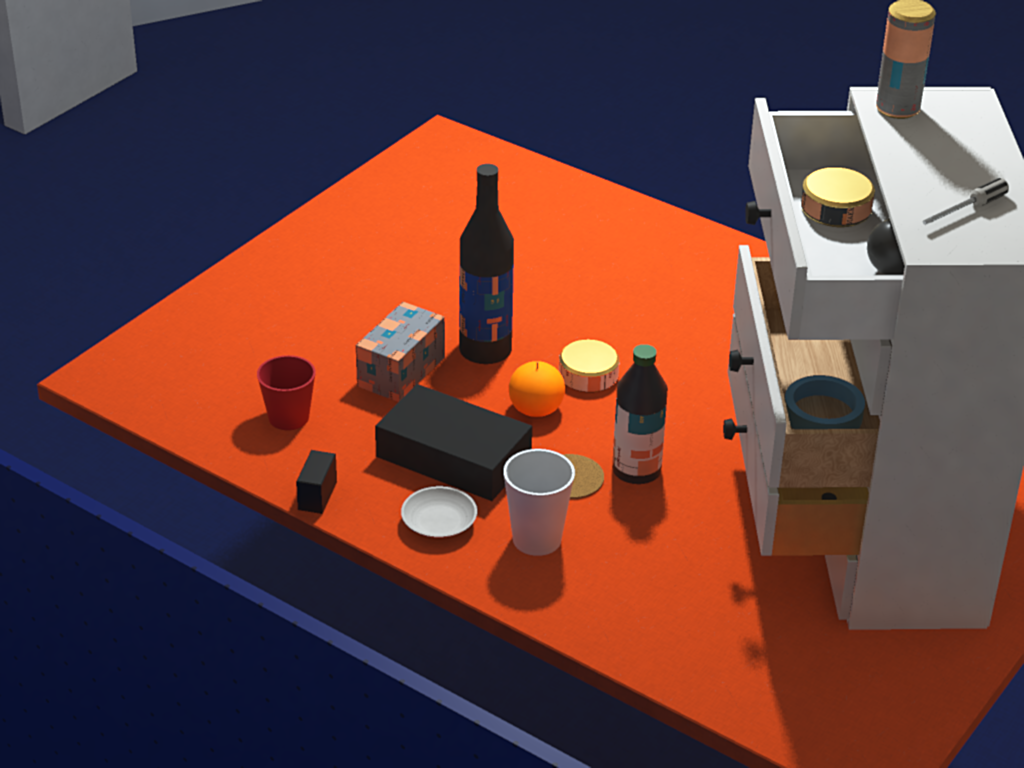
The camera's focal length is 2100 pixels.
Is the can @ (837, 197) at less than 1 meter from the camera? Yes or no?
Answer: No.
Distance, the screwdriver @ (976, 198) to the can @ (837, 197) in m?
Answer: Around 0.20 meters.
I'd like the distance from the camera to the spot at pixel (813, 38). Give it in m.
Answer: Around 5.68 meters.
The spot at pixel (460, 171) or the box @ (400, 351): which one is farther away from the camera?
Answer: The spot at pixel (460, 171).
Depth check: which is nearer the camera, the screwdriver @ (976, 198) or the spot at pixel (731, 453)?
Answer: The screwdriver @ (976, 198).
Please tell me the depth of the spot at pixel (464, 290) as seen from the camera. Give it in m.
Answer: Around 2.92 meters.
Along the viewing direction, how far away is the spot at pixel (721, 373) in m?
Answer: Around 2.97 meters.
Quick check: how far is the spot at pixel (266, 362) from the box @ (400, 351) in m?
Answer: Around 0.18 meters.
